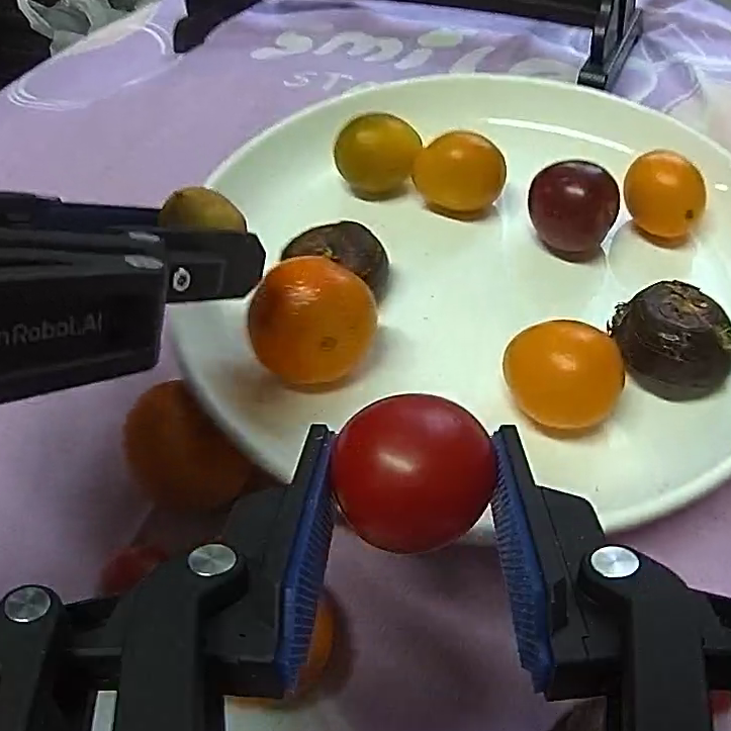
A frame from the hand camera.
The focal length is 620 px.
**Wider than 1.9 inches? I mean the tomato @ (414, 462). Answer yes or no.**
no

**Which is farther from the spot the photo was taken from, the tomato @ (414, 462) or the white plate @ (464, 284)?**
the white plate

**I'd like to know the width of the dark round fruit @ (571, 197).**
1.5 inches

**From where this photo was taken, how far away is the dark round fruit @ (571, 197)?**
9.5 inches

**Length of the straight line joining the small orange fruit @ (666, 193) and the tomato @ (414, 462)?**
7.5 inches

